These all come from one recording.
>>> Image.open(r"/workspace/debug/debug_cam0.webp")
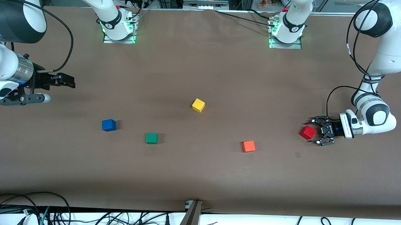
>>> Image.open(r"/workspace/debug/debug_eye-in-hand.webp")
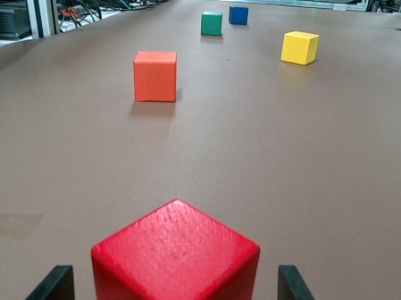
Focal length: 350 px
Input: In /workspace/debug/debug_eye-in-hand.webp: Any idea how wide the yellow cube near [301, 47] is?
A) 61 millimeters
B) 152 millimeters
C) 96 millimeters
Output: A) 61 millimeters
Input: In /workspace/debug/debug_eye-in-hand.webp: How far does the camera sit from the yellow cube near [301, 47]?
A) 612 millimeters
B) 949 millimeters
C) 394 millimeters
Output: A) 612 millimeters
